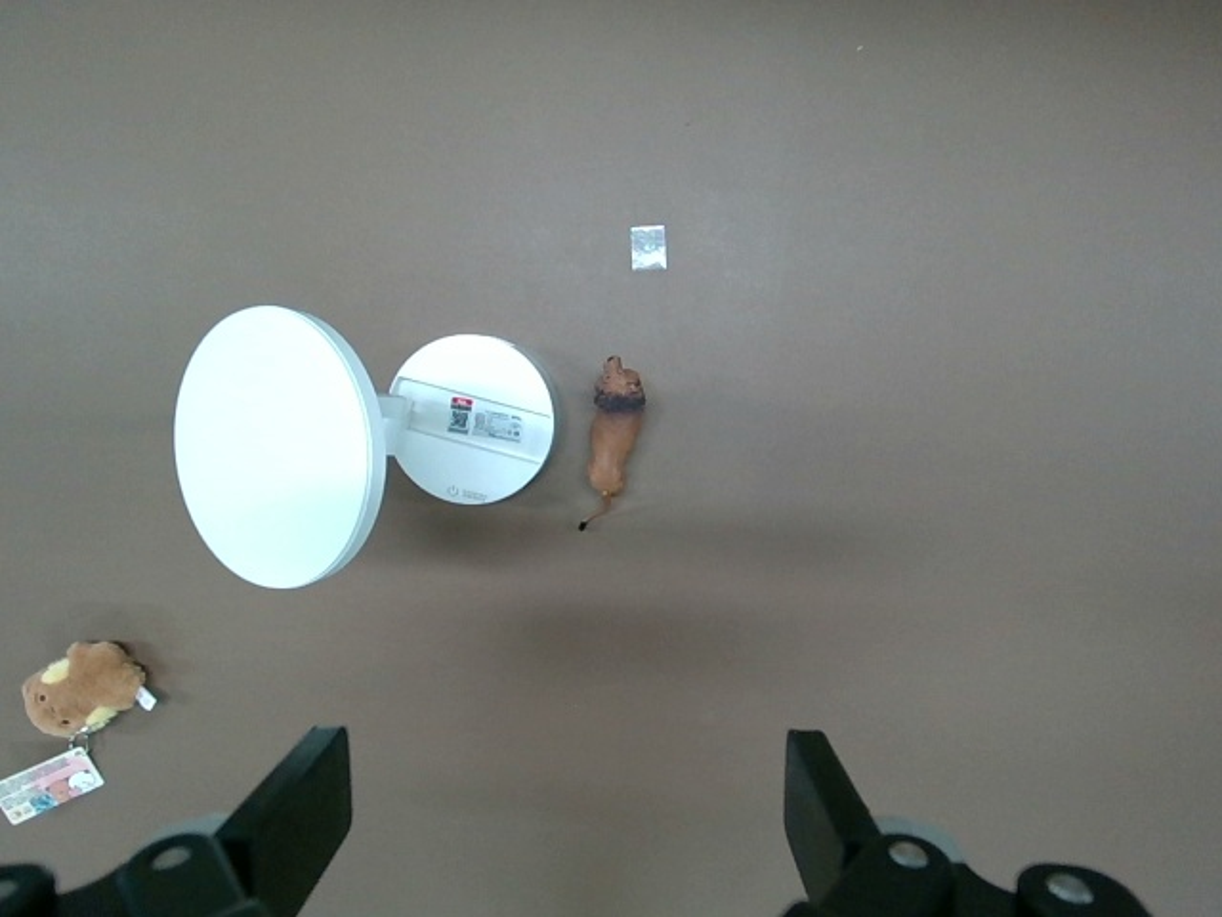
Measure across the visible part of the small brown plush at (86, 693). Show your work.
True size ≈ 5.7 cm
Opposite edges: (61, 660), (107, 721)
Apparent size = sqrt((107 - 61)^2 + (721 - 660)^2) = 76 px
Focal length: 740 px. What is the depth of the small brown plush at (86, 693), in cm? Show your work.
Distance = focal length * true size / apparent size = 740 * 5.7 / 76 = 55.5 cm
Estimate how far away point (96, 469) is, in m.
0.554
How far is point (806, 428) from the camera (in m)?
0.531
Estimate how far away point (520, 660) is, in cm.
56.2
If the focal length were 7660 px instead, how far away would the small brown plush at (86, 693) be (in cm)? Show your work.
Distance = focal length * true size / apparent size = 7660 * 5.7 / 76 = 574.5 cm
